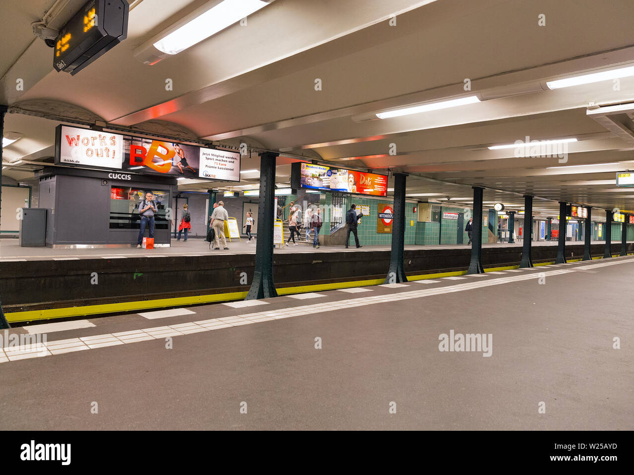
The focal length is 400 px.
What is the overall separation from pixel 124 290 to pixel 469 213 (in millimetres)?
24333

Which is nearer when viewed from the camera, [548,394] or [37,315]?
[548,394]

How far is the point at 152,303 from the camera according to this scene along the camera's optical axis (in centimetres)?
835

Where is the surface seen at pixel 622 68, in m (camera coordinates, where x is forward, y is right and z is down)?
(3.73, 2.83, -1.57)

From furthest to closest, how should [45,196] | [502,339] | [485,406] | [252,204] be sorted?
[252,204]
[45,196]
[502,339]
[485,406]

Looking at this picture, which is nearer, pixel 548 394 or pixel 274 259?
pixel 548 394

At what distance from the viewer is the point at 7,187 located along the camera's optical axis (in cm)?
2101

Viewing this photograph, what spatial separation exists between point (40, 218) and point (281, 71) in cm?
1208

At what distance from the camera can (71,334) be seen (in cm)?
427

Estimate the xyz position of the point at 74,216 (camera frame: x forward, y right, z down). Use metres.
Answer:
(12.90, -7.73, -0.67)

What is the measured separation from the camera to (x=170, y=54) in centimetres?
363

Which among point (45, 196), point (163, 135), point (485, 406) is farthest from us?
point (45, 196)

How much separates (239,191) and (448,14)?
2124cm

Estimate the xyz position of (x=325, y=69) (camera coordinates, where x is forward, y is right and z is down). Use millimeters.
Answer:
(4375, 97, -1826)

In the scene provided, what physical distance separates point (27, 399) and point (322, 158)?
730 centimetres

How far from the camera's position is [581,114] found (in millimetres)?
5473

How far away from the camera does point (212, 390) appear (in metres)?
2.95

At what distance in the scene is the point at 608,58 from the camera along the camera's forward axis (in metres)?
3.42

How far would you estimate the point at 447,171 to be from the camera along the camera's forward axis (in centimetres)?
1011

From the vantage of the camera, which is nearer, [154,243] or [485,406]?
[485,406]

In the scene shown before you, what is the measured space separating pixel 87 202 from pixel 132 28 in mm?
11286

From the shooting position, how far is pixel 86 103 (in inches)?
222

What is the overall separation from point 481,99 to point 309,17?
2.40 m
